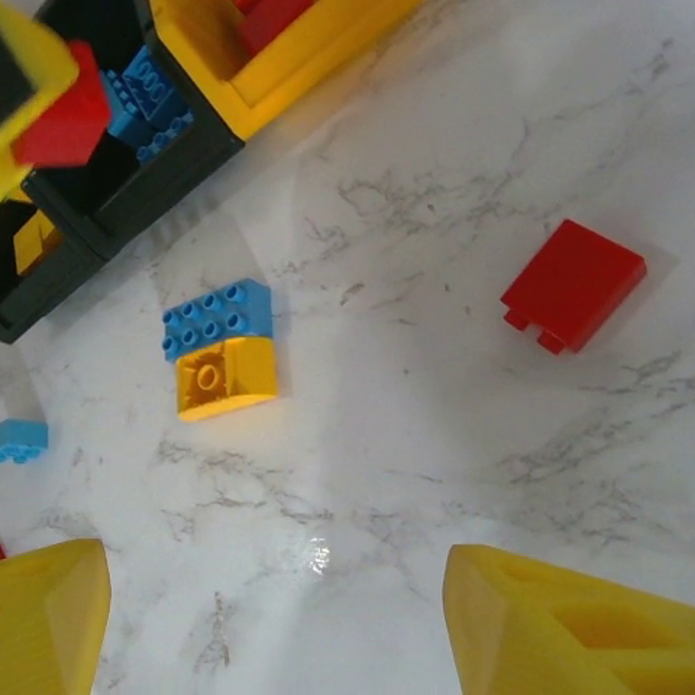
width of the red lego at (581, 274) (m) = 0.033
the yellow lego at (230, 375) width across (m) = 0.036
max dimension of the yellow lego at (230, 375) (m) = 0.055
